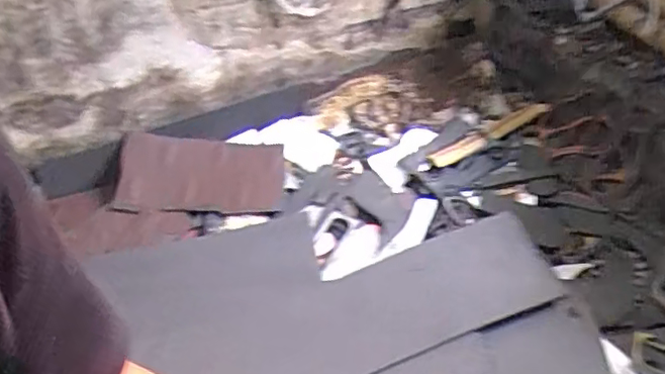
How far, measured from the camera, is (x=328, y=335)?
5.027ft

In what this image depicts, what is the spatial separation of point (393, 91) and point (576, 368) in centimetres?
99.2

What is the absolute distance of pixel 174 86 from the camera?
1804 mm

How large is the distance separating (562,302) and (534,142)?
56.3 cm

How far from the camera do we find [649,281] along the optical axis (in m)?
1.34

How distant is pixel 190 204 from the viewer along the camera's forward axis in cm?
173.2

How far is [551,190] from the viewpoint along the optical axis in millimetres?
1560

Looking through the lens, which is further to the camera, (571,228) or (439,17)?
(439,17)

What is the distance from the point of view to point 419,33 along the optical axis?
1.91 meters

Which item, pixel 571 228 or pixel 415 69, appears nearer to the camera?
pixel 571 228

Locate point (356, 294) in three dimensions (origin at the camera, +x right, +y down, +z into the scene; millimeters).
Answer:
(61, 277, 1541)

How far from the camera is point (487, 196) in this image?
1613mm

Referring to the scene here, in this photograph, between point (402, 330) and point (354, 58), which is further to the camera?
point (354, 58)

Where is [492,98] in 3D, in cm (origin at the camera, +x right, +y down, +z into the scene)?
(47.5, -26.2, 177.6)

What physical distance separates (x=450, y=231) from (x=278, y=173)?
1.840 ft

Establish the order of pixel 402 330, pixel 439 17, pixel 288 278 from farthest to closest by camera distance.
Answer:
1. pixel 439 17
2. pixel 288 278
3. pixel 402 330

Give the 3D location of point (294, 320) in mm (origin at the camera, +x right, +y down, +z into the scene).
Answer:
(-100, 355, 1587)

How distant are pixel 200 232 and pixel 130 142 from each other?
0.33 m

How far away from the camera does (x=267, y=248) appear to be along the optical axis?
5.494 feet

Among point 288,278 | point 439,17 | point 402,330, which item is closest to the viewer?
point 402,330

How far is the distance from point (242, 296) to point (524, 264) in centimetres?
75.2

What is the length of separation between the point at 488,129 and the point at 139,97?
1.05 m

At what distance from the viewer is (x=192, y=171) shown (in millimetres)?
1750
